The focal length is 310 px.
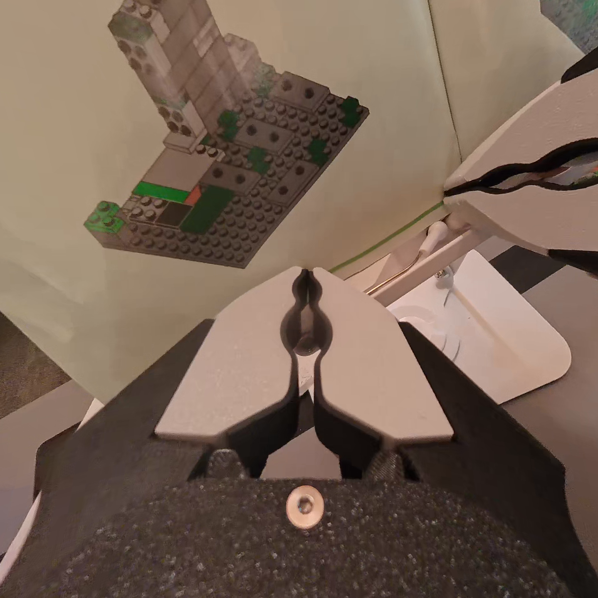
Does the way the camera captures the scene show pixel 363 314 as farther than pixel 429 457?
Yes

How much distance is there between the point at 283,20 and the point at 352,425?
0.12 m

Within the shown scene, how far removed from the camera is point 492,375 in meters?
0.27

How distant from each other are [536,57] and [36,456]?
52.5 cm

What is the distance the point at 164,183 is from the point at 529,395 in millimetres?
305

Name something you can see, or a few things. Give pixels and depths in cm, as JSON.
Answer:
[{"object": "open instruction booklet", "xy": [41, 63], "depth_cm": 8.2}]

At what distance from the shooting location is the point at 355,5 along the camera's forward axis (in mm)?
101

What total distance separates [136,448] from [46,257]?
0.08m

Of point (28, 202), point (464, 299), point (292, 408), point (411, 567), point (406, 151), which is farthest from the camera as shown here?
point (464, 299)

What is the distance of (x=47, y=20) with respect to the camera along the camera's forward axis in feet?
0.26

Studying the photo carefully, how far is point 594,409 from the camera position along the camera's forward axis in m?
0.24

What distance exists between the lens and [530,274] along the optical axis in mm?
308

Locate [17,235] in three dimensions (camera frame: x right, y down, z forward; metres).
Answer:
(-0.085, -0.019, 0.097)

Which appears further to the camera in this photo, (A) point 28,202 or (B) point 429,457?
(A) point 28,202

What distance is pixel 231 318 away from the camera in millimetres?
96

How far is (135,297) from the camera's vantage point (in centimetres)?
11.7

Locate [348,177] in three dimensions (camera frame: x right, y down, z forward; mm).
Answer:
(21, -51, 127)

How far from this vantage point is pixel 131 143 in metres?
0.10
